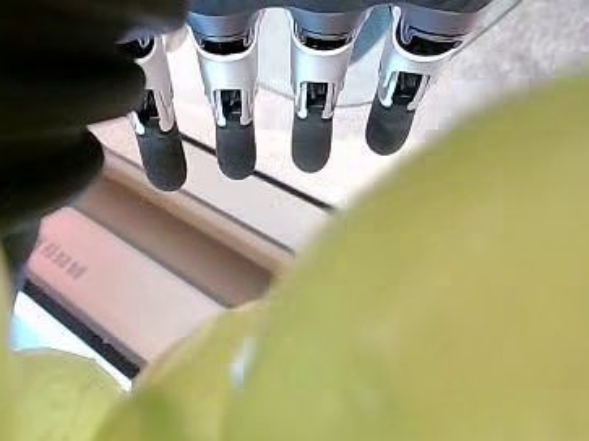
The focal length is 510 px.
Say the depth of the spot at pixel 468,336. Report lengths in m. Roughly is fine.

0.10 meters

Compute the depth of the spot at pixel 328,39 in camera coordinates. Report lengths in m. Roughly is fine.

0.11 meters

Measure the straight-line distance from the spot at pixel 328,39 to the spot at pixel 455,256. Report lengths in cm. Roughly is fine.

5 centimeters

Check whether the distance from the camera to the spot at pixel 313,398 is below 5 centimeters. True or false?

false

